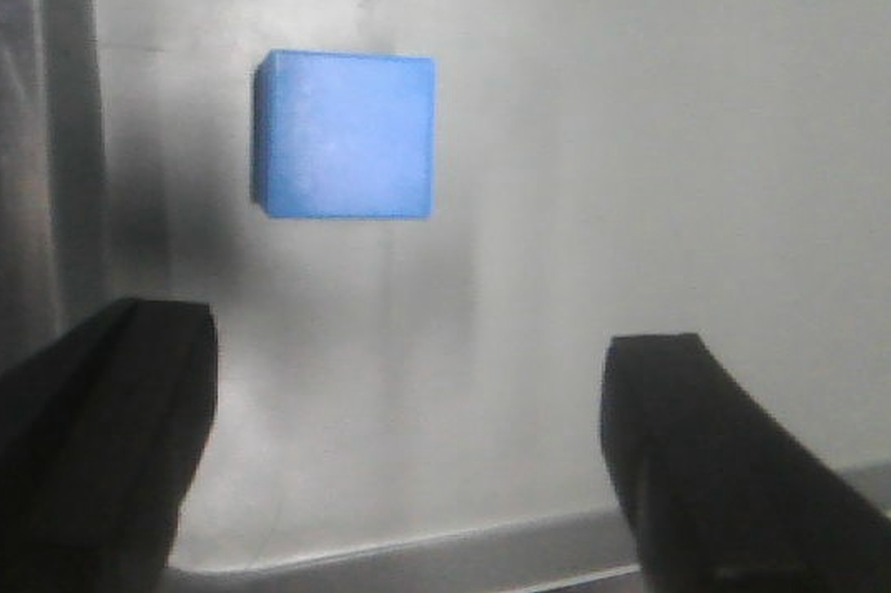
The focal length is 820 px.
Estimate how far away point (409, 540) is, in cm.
22.4
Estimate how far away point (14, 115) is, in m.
0.18
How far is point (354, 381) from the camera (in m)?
0.22
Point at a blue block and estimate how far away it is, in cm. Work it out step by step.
Position in the image: (344, 133)
Edges: (341, 218), (346, 54)
Size in the image = sqrt((346 - 341)**2 + (218 - 54)**2) = 164 px
True size ~ 3.3 cm
Depth = focal length * true size / size in the image = 820 * 3.3 / 164 = 16.5 cm
